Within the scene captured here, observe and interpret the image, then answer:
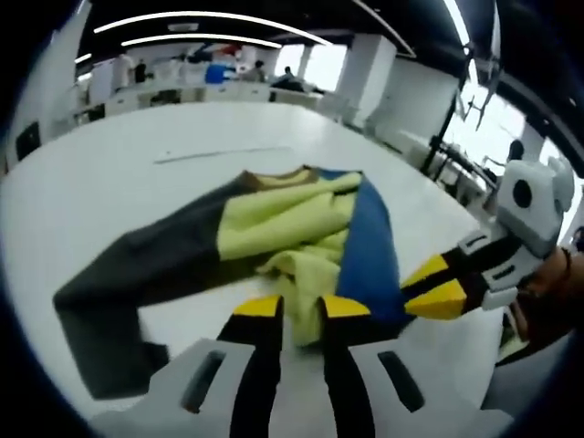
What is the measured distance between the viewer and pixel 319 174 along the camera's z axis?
1.085 feet

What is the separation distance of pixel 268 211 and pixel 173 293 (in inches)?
4.59

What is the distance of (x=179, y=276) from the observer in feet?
0.41

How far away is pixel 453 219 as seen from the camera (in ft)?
1.21

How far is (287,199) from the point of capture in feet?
0.66

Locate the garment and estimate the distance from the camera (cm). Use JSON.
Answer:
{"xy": [301, 228], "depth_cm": 17.1}

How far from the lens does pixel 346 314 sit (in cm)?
8.5

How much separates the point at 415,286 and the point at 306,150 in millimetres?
372

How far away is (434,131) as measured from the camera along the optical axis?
3.09 metres

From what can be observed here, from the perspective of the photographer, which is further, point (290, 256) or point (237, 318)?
point (290, 256)

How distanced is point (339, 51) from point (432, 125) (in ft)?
9.82

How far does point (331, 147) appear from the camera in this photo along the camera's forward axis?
492mm

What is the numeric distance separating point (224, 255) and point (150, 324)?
0.286 feet

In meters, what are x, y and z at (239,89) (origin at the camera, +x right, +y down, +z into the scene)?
(-0.671, -1.409, 1.789)

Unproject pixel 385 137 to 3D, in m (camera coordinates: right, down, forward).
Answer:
(2.017, -1.803, 3.952)

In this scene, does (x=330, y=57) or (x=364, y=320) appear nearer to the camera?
(x=364, y=320)

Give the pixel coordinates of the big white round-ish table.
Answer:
(119, 173)

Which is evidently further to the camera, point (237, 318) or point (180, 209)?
point (180, 209)

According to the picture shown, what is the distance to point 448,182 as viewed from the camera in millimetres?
1653
